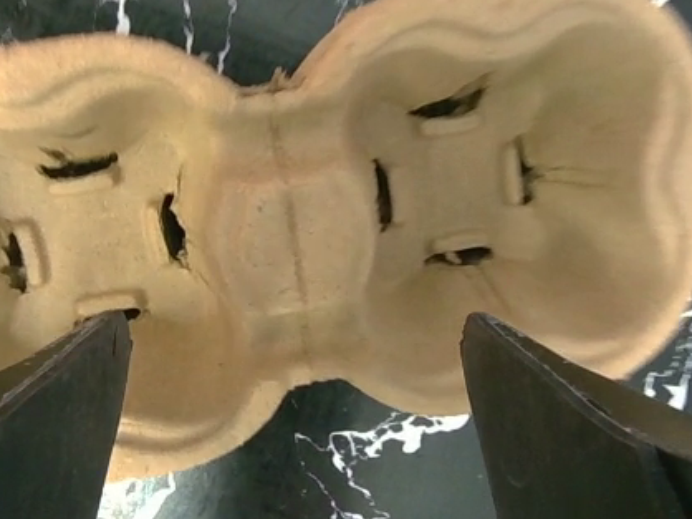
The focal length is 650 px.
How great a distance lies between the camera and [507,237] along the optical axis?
0.205 metres

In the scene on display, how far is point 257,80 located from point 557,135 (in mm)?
97

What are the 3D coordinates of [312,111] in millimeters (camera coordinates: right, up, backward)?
(-8, 34, -149)

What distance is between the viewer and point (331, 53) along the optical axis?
0.489ft

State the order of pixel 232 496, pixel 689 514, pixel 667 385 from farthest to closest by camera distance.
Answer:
pixel 667 385 > pixel 232 496 > pixel 689 514

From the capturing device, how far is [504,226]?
0.673 ft

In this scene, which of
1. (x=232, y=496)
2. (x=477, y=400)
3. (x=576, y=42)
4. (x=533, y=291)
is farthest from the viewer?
(x=232, y=496)

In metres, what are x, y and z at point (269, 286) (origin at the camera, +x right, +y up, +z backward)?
(-0.019, -0.006, -0.155)

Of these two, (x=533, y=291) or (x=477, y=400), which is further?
(x=533, y=291)

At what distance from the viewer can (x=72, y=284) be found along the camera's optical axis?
0.618 ft

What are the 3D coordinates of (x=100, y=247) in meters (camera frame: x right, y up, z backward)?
(-0.073, 0.003, -0.189)

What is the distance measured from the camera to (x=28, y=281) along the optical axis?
0.182 meters

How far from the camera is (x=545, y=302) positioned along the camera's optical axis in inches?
7.30

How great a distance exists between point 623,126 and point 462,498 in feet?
0.518

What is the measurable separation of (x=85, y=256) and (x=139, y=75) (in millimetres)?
70

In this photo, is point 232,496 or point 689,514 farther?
point 232,496

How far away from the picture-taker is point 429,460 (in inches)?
10.04

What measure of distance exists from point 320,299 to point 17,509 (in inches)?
3.27

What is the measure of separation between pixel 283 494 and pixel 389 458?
1.67 inches

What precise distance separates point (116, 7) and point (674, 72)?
16.4cm

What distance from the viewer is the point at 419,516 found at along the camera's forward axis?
0.850ft

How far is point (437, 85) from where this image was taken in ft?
0.570

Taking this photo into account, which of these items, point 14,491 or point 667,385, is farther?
point 667,385
